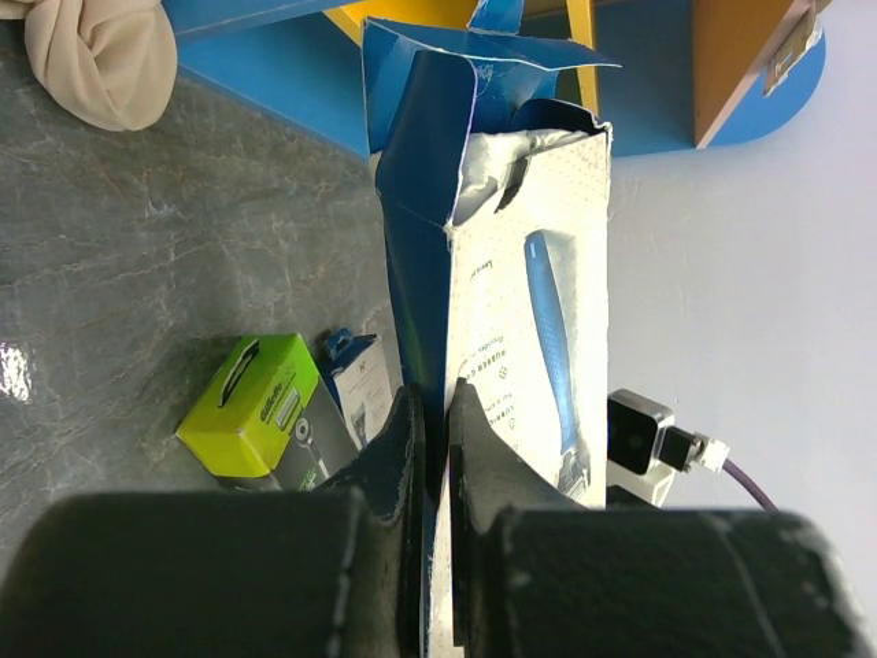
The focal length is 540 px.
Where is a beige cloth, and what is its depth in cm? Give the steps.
Position in the image: (102, 55)
Opposite edges: (32, 65), (176, 65)
Size in the image = 176 - 32 = 144 px
Physical size ~ 7.5 cm
Distance = focal length * physical size / size in the image = 540 * 7.5 / 144 = 28.1 cm
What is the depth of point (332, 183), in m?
0.57
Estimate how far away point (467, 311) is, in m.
0.14
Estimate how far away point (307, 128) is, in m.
0.53
